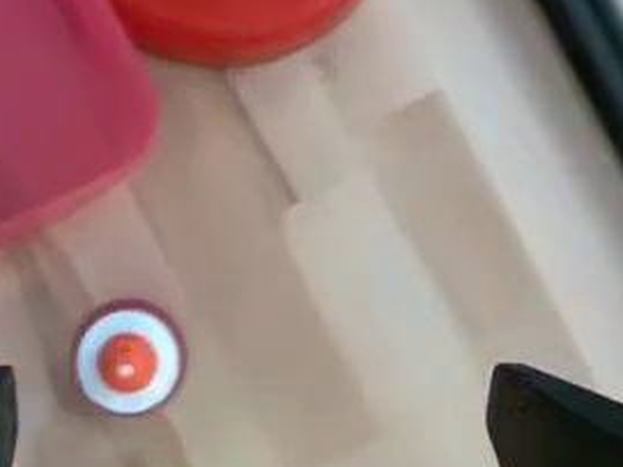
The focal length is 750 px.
Seen from the camera, the surface at (493, 31) lies at a depth of 12.9 inches.
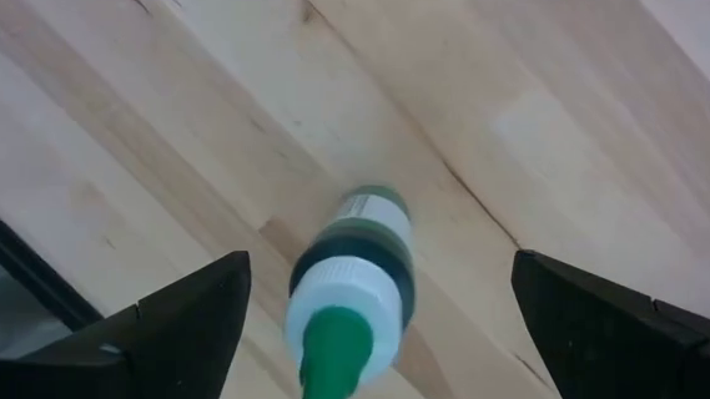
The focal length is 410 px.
Seen from the camera, the surface at (567, 210) lies at a depth of 6.7 inches.
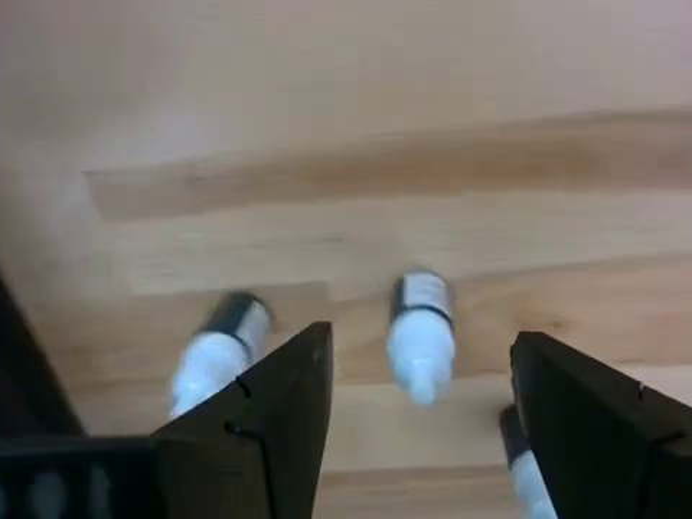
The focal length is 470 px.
Seen from the camera, the small whitish-capped bottle at (421, 335) lies at a depth of 4.8 inches.
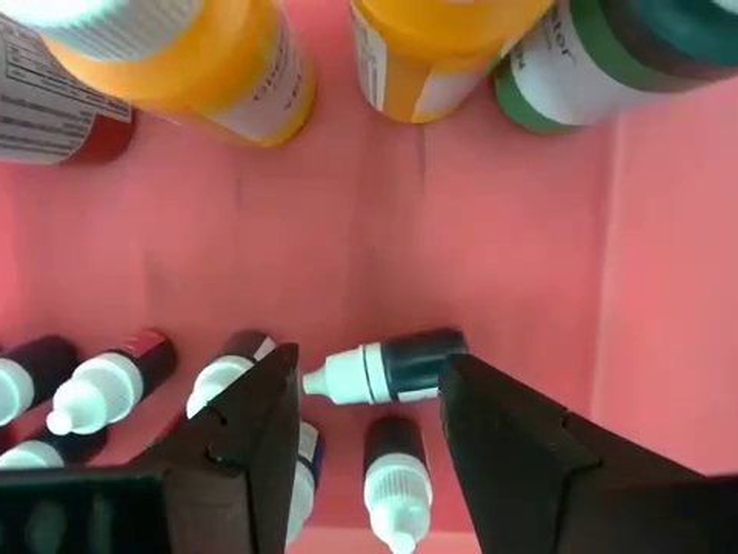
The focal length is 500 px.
Seen from the camera, the small dark bottle at (388, 367) lies at a depth of 5.4 inches.
